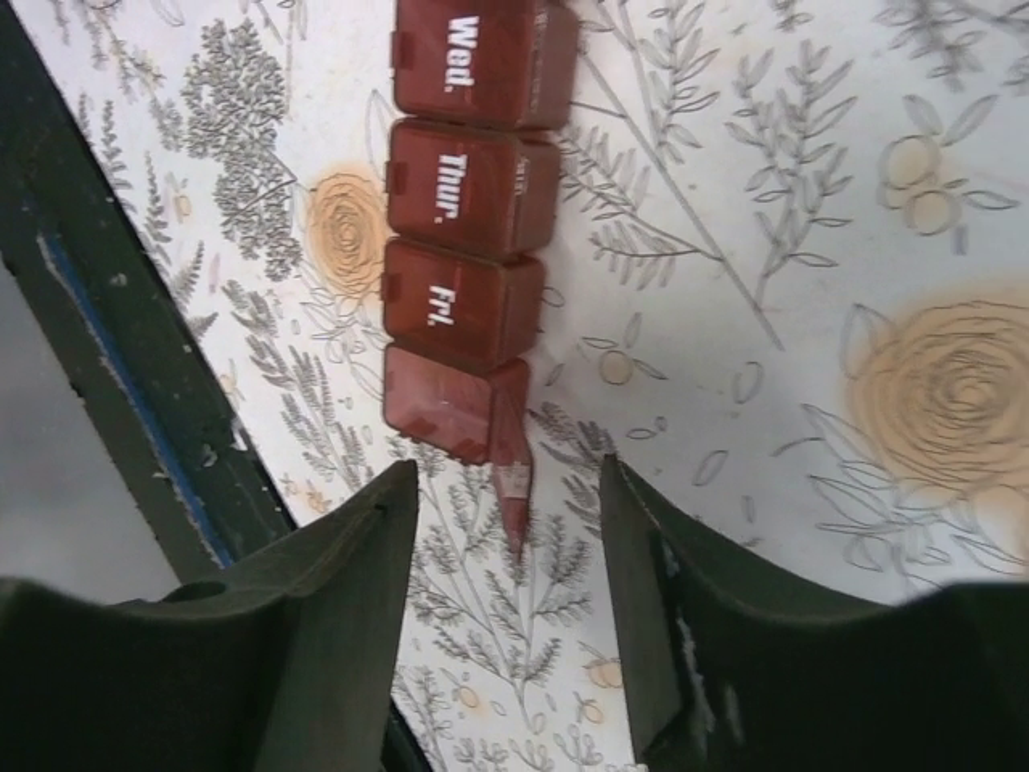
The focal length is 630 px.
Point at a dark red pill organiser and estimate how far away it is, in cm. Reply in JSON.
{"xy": [476, 63], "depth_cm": 13.6}
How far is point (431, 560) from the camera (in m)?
0.227
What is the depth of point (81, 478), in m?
0.381
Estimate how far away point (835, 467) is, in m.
0.142
